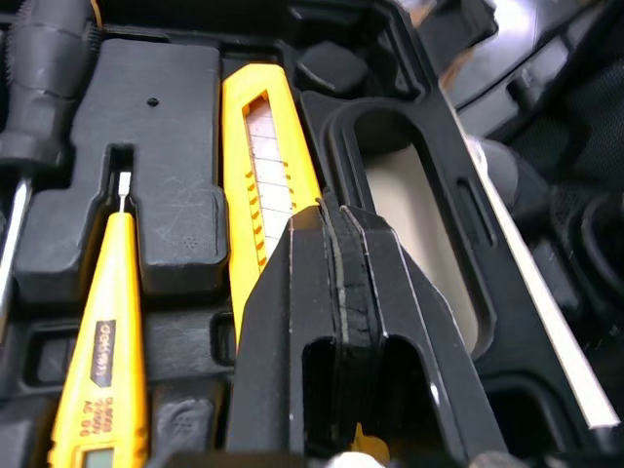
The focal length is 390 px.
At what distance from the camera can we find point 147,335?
0.290ft

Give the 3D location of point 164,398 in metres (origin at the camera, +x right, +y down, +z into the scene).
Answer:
(-0.030, 0.034, 0.077)

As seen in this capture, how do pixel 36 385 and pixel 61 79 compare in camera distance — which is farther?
pixel 61 79

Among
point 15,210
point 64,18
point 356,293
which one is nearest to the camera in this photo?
point 356,293

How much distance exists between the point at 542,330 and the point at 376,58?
0.126 meters

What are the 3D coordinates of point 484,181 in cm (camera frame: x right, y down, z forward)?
(5.7, -1.7, 12.6)

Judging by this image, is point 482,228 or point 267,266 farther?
point 482,228

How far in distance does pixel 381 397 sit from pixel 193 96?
0.351 ft

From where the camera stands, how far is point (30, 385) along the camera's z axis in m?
0.078

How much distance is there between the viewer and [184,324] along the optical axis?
92mm

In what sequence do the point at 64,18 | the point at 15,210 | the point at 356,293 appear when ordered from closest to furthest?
the point at 356,293 → the point at 15,210 → the point at 64,18

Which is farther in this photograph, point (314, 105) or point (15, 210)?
point (314, 105)

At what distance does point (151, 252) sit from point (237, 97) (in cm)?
6.2

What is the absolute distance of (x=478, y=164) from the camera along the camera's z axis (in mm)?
133

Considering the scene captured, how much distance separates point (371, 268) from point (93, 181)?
7.9cm

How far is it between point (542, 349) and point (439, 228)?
0.145 ft

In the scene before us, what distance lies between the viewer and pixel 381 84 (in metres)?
0.163

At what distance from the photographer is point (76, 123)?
0.111 meters

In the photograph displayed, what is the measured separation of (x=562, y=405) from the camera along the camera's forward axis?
3.63 inches

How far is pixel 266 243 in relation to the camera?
0.330ft

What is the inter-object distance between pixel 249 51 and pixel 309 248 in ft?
0.409

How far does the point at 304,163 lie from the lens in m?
0.113

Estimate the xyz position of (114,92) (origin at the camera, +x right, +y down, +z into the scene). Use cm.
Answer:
(-6.2, -4.4, 12.0)
